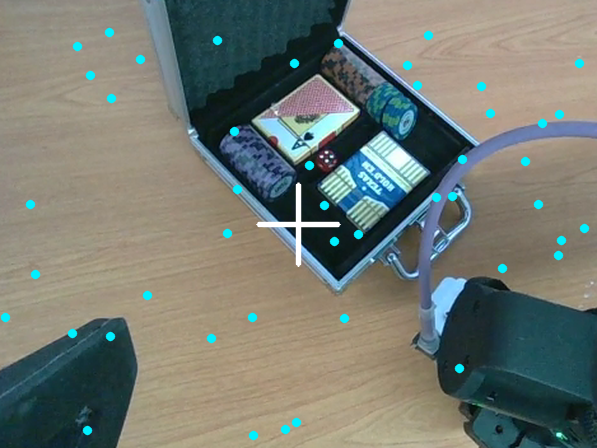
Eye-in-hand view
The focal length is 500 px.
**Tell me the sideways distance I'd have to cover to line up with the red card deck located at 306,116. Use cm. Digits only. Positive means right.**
-6

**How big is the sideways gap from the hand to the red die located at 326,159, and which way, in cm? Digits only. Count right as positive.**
-3

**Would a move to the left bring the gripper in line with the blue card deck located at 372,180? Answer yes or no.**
No

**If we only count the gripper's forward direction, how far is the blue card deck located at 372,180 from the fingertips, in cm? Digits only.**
36

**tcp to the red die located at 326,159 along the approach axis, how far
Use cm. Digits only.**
38

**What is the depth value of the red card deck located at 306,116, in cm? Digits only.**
51

